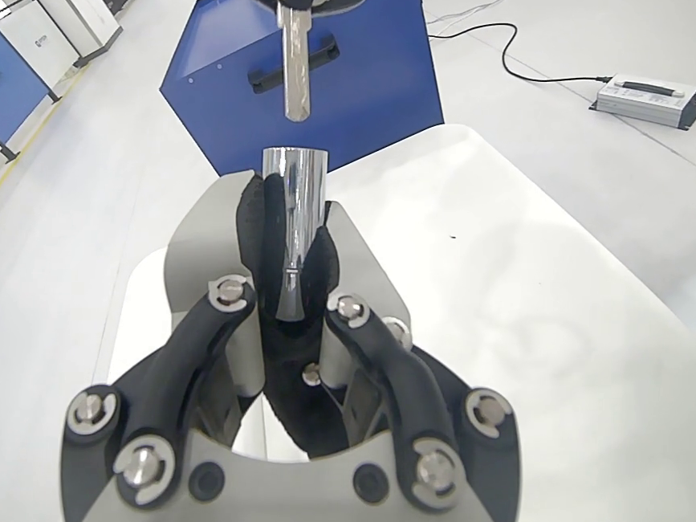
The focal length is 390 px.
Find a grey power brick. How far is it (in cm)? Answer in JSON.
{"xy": [649, 96], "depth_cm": 115.9}
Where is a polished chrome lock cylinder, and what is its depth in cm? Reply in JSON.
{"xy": [291, 215], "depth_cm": 10.9}
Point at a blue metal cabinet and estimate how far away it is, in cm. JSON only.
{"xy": [219, 58], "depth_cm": 62.3}
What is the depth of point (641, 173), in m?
1.066
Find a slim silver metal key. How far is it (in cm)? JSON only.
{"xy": [296, 63], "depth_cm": 11.7}
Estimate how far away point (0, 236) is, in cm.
264.1
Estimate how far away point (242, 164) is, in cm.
68.2
